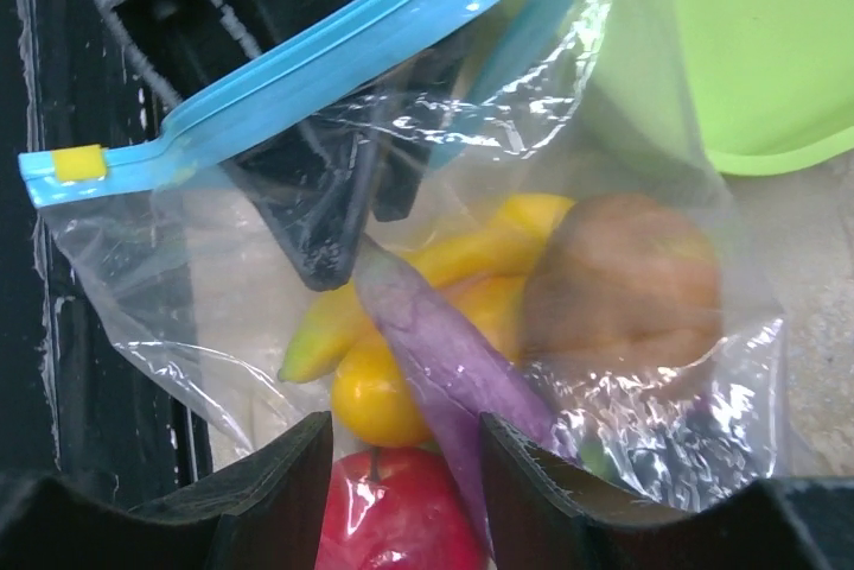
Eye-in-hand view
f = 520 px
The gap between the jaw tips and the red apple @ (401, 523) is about 5 centimeters.
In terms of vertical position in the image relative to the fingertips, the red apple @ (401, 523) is further down.
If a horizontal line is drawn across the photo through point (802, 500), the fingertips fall above it.
